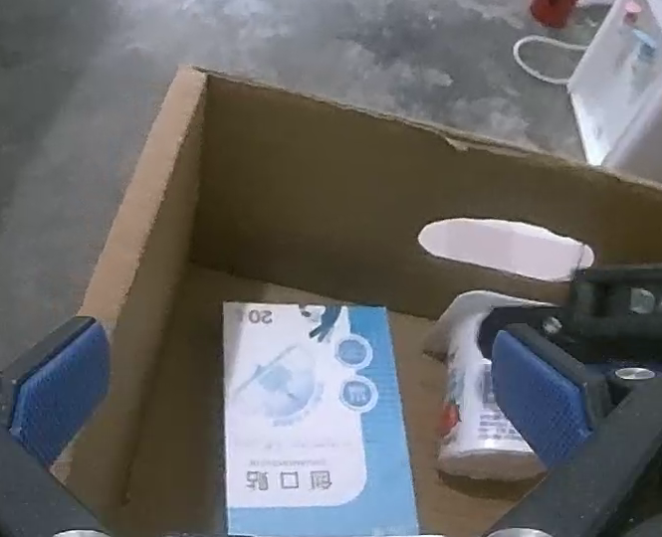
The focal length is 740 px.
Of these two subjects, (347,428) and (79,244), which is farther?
(79,244)

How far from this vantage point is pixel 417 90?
108.5 centimetres

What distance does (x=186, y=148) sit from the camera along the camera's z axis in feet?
0.751

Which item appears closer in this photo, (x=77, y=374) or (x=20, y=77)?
(x=77, y=374)

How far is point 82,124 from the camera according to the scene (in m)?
0.878

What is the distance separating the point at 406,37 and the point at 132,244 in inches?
41.23

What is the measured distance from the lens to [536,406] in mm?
121

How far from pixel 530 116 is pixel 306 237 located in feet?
2.958

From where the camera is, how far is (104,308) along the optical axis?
0.181 m

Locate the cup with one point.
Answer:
[472, 399]

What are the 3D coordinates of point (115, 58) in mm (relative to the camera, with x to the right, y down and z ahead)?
(-294, -282, 962)

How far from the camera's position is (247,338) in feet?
0.933

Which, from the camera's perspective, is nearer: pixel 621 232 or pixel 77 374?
pixel 77 374

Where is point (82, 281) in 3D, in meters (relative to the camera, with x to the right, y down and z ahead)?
(-0.259, 0.018, 0.757)

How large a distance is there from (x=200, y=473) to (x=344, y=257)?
10.6cm

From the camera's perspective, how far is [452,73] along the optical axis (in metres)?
1.133

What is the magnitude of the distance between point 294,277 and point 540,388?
208 mm

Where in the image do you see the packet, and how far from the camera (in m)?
(318, 419), 0.272 m

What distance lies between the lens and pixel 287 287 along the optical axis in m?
0.326
